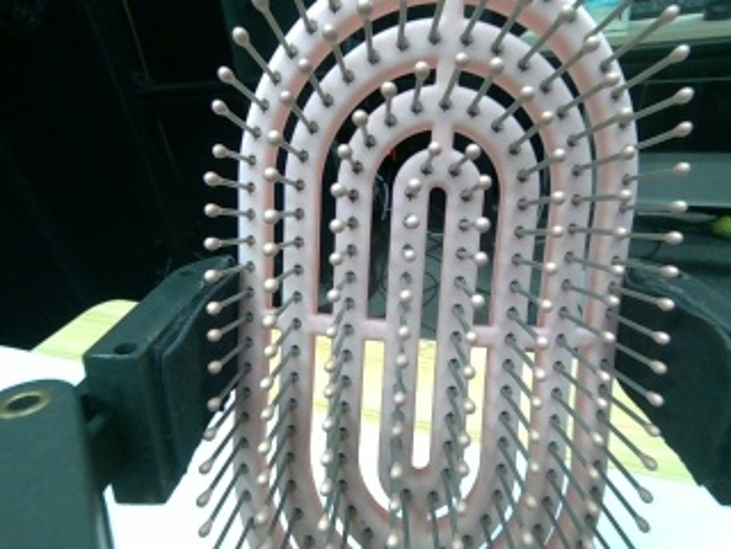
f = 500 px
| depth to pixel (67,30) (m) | 1.11 |
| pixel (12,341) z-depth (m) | 1.10 |
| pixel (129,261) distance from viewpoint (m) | 1.37 |
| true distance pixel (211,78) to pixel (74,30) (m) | 0.30 |
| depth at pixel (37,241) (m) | 1.14 |
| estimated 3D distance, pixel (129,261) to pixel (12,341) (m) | 0.35 |
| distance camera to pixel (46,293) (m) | 1.17 |
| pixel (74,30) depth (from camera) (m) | 1.12 |
